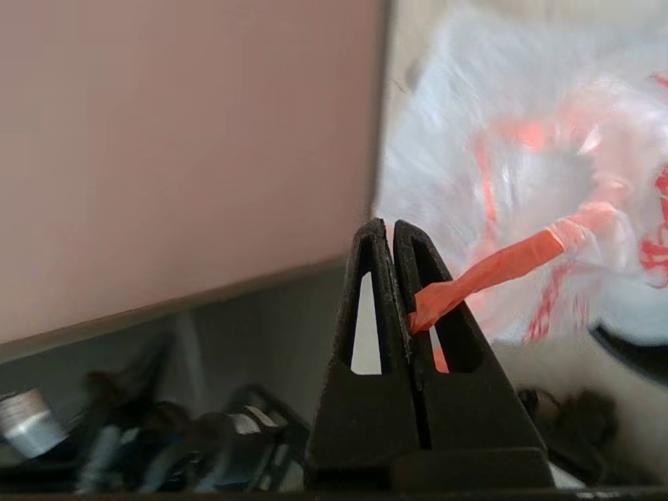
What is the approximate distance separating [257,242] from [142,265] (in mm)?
187

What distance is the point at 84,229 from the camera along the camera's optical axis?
589 mm

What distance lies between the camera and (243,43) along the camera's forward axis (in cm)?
66.2

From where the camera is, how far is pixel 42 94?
0.519 metres

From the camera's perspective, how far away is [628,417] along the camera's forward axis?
68.4 cm

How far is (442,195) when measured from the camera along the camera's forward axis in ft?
2.632

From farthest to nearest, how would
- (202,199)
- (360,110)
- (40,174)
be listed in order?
(360,110) > (202,199) > (40,174)

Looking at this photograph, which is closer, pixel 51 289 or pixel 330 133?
pixel 51 289

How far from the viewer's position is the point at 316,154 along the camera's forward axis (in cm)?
80.5

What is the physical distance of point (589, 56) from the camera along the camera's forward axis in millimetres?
577

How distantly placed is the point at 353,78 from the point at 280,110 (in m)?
0.175

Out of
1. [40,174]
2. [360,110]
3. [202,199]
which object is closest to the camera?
[40,174]

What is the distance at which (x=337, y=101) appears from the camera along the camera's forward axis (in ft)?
2.655

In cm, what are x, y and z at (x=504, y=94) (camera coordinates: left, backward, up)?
(-24.8, -64.1, 22.6)

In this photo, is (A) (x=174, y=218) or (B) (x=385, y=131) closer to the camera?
(A) (x=174, y=218)

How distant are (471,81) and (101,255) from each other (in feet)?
1.906

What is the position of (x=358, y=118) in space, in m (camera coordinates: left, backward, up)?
(-0.046, -0.854, 0.249)

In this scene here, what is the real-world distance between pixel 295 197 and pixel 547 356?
1.701 ft

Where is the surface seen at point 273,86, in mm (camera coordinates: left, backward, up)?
(95, -713, 257)

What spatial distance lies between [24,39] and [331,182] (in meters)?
0.489

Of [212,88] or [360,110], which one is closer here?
[212,88]

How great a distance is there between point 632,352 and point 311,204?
0.547 metres

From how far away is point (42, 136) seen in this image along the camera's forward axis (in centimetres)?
53.3
